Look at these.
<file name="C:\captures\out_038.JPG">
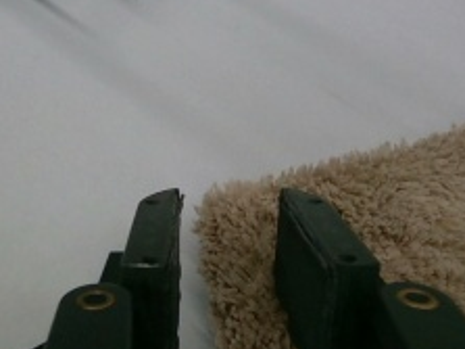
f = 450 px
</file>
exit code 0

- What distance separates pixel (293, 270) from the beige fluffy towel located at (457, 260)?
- 4.9 cm
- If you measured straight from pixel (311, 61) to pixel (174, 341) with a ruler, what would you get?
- 12.5 cm
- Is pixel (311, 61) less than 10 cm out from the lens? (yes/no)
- no
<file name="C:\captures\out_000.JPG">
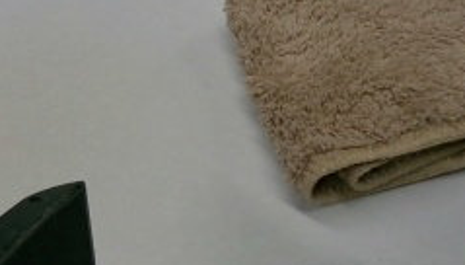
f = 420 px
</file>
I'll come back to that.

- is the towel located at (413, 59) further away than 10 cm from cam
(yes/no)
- yes
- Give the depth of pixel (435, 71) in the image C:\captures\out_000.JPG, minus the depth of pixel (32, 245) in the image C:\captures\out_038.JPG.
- 3.5 cm
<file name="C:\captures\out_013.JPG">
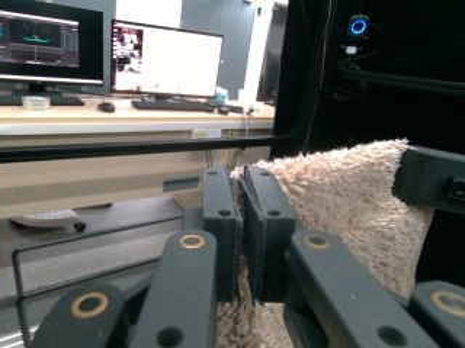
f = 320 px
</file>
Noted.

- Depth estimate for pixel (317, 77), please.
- 143.7 cm
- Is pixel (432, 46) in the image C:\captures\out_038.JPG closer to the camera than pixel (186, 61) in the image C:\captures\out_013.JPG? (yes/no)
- yes
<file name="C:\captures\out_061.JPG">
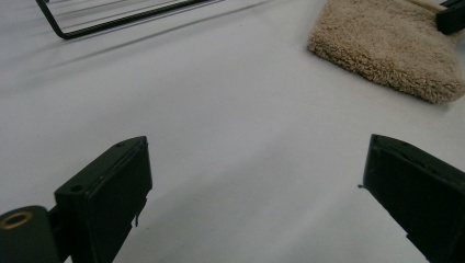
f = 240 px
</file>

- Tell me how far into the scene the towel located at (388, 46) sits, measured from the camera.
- 20.5 cm
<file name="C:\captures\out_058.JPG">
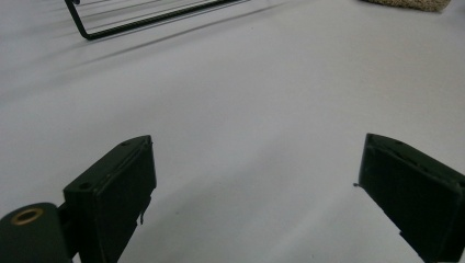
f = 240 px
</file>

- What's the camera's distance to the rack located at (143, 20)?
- 21.2 cm
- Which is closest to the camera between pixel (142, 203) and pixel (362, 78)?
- pixel (142, 203)
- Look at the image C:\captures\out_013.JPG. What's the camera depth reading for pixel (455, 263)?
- 120.1 cm
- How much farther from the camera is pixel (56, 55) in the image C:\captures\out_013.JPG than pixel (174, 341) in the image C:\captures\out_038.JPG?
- 135.2 cm
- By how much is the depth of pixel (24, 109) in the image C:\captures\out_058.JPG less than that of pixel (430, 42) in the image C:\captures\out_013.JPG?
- 106.1 cm
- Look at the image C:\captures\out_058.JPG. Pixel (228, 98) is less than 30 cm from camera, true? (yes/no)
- yes
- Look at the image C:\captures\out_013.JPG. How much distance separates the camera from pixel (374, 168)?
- 15.2 cm
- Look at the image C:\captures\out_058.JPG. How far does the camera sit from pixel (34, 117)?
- 14.4 cm
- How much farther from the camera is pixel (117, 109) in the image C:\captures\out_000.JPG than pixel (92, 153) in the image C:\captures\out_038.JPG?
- 6.4 cm
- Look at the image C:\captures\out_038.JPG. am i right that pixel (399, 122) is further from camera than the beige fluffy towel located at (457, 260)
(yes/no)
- yes
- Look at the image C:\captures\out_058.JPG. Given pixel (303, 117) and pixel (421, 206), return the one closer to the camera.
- pixel (421, 206)
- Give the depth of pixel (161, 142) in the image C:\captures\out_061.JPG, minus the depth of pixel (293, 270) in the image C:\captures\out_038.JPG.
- 5.4 cm
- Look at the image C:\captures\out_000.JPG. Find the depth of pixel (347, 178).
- 14.8 cm
